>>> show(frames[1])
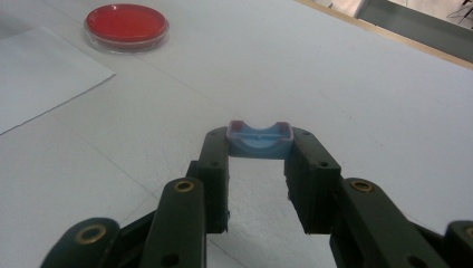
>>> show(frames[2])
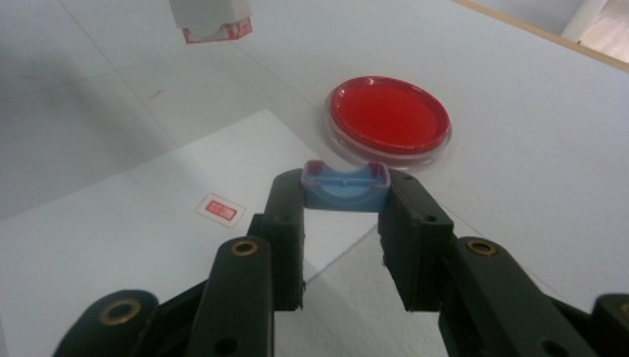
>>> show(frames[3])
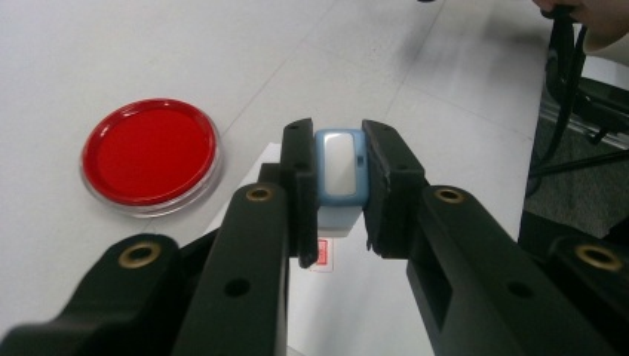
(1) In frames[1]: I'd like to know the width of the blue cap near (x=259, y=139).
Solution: roughly 1.0 cm
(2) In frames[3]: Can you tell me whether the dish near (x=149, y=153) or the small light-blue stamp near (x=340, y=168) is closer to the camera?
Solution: the small light-blue stamp
